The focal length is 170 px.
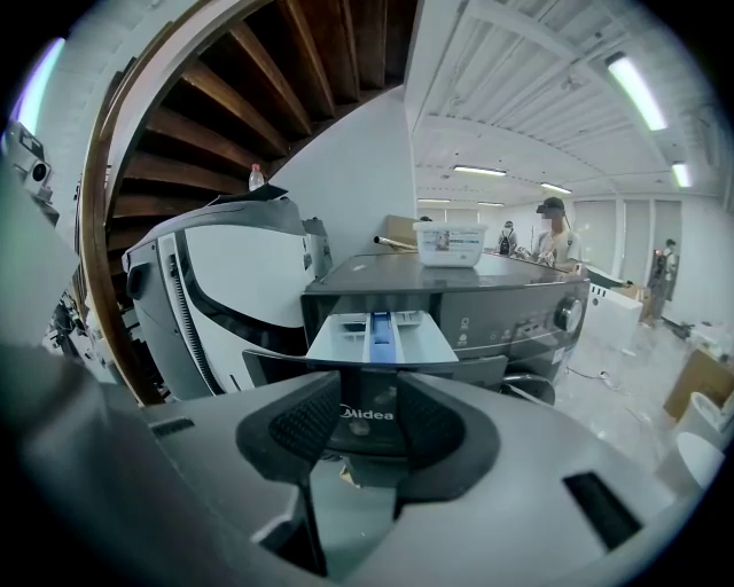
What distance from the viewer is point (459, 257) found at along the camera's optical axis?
1.156 feet

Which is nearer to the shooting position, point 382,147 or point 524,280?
point 524,280

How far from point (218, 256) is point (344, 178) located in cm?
146.0

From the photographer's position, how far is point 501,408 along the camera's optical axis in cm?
4.9

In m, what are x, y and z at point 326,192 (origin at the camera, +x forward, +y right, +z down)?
(1.471, -0.386, -0.913)

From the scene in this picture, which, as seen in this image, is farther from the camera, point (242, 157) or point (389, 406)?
point (242, 157)

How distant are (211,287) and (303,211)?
4.555 ft

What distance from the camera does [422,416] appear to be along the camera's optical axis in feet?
0.24

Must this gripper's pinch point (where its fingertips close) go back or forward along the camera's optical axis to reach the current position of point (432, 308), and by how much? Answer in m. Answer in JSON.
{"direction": "forward", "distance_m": 0.122}

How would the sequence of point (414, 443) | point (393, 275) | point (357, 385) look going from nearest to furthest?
point (414, 443), point (357, 385), point (393, 275)

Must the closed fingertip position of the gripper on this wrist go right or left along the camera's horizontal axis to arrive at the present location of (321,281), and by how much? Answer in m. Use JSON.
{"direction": "left", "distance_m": 0.077}

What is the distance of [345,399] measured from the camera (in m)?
0.12

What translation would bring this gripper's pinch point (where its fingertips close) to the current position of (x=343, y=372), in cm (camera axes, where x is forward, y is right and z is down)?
(0.5, -1.0, 0.4)

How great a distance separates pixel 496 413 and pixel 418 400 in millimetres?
39

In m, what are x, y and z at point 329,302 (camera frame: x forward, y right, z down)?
(0.248, -0.055, 0.019)

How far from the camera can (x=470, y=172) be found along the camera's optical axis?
10.306ft

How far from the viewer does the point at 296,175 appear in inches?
54.89

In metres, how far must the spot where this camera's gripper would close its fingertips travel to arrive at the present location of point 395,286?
0.16

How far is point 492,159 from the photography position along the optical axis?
2.66m

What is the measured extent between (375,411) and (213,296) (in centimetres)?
47.6

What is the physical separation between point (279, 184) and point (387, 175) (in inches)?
40.80

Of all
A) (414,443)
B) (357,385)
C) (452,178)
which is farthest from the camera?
(452,178)

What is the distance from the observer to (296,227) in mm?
550

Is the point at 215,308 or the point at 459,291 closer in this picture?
the point at 459,291

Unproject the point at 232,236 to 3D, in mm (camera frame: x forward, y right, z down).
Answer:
(356, -336, -131)

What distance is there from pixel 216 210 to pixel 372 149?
1.57 metres

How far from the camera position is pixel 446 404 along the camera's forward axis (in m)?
0.06
